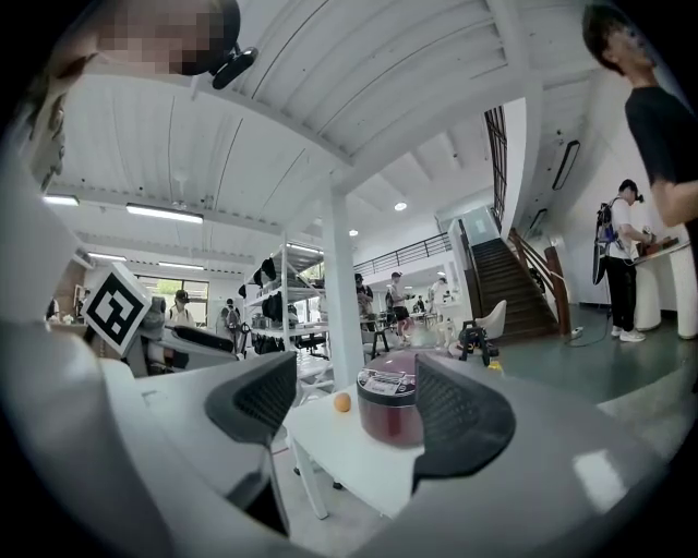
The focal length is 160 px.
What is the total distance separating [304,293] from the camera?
1.74 m

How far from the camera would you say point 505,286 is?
9.726 ft

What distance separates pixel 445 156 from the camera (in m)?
4.24

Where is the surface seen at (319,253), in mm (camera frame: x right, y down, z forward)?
(-394, -235, 1817)

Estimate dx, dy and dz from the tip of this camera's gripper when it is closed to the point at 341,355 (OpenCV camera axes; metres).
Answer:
(-0.104, 0.711, 1.325)

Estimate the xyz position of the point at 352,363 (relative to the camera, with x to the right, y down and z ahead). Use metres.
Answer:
(-0.010, 0.849, 1.440)

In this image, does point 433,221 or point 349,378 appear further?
point 433,221

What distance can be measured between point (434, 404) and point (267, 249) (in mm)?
4048

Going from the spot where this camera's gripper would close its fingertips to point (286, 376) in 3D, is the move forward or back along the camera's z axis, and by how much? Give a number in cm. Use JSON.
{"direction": "back", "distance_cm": 2.9}

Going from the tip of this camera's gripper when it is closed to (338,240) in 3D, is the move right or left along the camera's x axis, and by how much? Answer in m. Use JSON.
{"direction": "left", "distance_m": 0.155}

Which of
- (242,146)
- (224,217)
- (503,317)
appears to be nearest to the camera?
(503,317)

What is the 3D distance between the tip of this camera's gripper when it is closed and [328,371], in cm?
179.2

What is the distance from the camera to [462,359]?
1002mm

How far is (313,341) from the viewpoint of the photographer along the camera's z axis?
281.9cm

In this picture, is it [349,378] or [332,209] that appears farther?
[332,209]

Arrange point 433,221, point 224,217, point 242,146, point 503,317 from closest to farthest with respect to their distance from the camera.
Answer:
point 503,317
point 242,146
point 224,217
point 433,221

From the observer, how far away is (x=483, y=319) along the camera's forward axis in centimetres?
126.1

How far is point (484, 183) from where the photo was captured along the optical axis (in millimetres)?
4430

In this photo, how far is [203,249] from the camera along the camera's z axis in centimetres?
319.7

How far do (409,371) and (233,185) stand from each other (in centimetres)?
266.3

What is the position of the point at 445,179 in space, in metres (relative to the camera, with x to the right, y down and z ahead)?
(3.487, -3.618, 5.255)

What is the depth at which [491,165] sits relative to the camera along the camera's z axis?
4132 millimetres

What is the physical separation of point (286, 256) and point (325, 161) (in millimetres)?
1237

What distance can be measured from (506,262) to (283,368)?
5240 millimetres

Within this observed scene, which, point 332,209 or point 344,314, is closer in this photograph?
point 344,314

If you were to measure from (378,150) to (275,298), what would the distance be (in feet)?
5.69

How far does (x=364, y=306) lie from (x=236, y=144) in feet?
10.60
